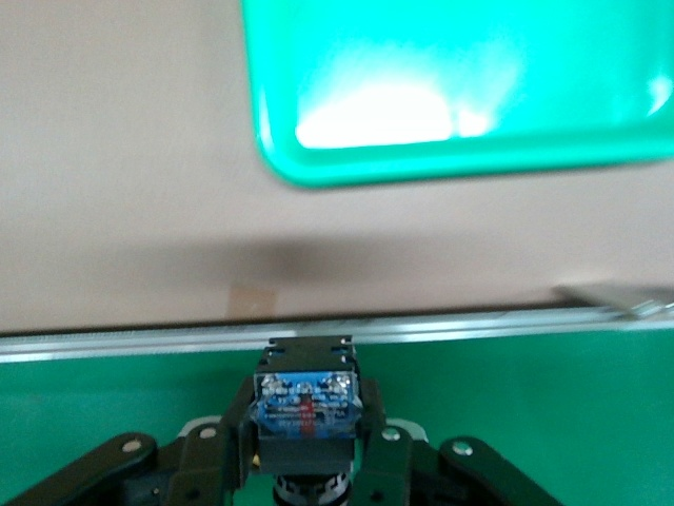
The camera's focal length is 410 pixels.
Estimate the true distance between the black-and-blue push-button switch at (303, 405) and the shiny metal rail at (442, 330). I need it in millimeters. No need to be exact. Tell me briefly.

86mm

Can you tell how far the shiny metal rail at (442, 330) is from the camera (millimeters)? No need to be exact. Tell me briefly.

It's roughly 190mm from the lens.

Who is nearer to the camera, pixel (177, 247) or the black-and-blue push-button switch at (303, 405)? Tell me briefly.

I'd say the black-and-blue push-button switch at (303, 405).

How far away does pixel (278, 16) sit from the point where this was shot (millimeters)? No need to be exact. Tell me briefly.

It's about 220mm away.

